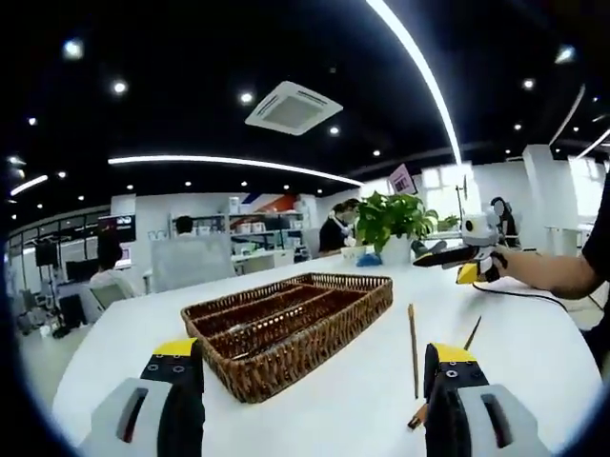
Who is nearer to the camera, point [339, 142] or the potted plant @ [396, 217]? the potted plant @ [396, 217]
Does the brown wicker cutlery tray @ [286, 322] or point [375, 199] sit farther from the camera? point [375, 199]
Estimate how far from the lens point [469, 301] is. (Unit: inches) 11.2 in
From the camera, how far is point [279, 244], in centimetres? 403.4 cm
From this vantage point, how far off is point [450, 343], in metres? 0.187 m
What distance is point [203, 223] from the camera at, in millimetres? 3522 mm
